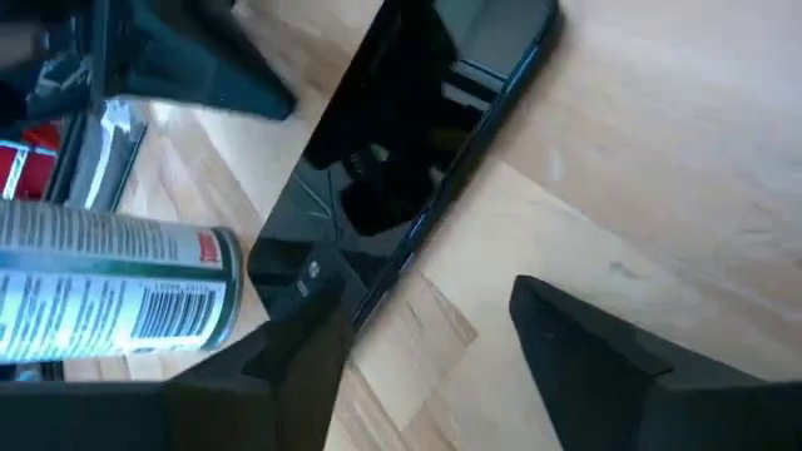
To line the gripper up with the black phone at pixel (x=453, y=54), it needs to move 7 mm to the right.
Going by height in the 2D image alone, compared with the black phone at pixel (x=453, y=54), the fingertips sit lower.
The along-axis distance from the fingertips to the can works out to 52 mm.
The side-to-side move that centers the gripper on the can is 126 mm to the left.
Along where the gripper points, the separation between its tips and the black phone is 46 mm.
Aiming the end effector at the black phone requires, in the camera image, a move up.
